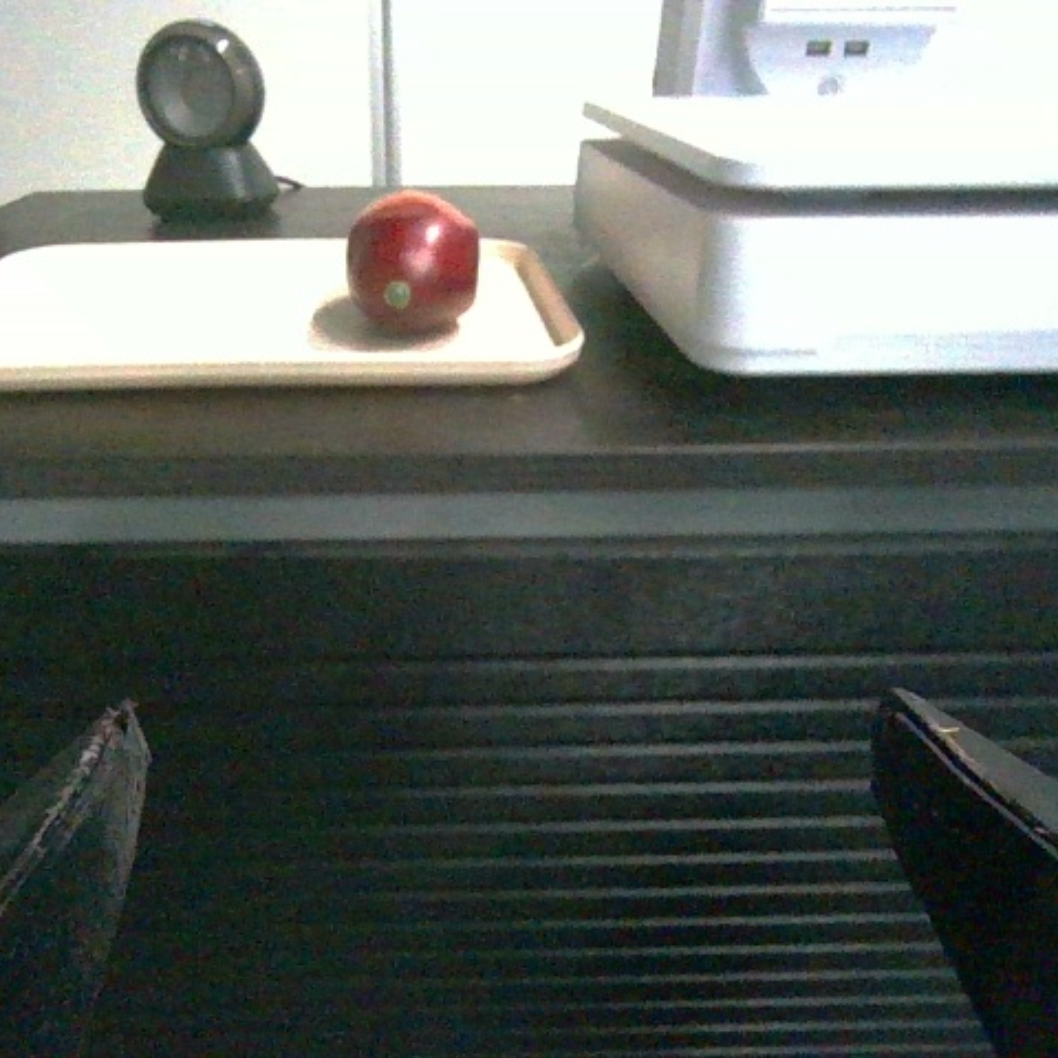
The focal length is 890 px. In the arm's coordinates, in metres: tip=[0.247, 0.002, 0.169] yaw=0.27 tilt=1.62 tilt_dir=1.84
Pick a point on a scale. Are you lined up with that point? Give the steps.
Scale: at (796, 236)
Spot straight below the gripper: below the image
Gap right in the image ≈ 0.114 m
Gap up in the image ≈ 0.227 m
Image right, in the arm's axes = (cos(yaw), sin(yaw)) = (cos(0.27), sin(0.27)) = (0.964, 0.267)
Image up, in the arm's axes = (-sin(yaw), cos(yaw)) = (-0.267, 0.964)
Move = gap right * image right + gap up * image up = 0.114 * (0.964, 0.267) + 0.227 * (-0.267, 0.964) = (0.049, 0.249) m
New position = tip + move = (0.247, 0.002) + (0.049, 0.249) = (0.296, 0.251) m
Distance to move = sqrt(0.049^2 + 0.249^2) = 0.254 m
Lined up (within 0.02 m)? 0.254 >= 0.02, so no
